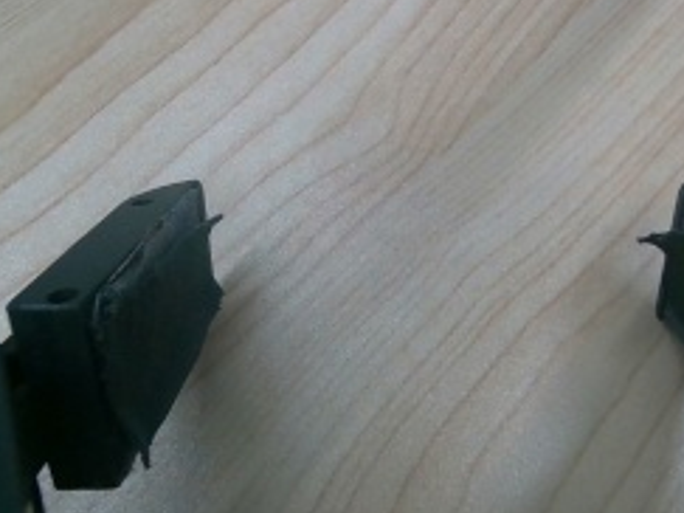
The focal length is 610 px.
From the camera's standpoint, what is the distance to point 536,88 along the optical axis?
0.117 metres

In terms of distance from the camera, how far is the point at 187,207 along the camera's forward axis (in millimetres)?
87

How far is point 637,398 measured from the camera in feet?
0.306

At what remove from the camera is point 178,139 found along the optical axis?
0.385 feet

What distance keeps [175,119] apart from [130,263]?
2.14 inches

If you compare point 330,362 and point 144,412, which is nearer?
point 144,412

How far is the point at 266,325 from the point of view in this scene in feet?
0.334

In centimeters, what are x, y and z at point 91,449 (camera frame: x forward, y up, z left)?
(6.9, -2.1, 2.7)

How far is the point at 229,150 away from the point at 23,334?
2.33 inches

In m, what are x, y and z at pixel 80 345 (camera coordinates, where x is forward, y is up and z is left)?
(0.065, -0.009, 0.027)

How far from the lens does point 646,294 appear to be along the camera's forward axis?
0.326 feet

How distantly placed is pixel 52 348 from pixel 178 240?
23 millimetres

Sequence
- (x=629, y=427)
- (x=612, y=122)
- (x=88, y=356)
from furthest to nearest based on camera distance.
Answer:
1. (x=612, y=122)
2. (x=629, y=427)
3. (x=88, y=356)

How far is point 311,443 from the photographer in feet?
0.309

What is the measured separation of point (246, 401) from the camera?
97 millimetres

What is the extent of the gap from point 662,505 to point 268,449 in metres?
0.059

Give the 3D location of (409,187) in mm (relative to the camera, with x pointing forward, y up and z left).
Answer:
(110, 13, -12)

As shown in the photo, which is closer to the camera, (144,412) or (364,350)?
(144,412)

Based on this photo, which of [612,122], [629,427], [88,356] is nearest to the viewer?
[88,356]

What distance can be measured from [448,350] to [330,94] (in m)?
0.055

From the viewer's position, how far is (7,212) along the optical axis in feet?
0.372

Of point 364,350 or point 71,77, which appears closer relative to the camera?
point 364,350

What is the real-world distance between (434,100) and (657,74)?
4.6 cm
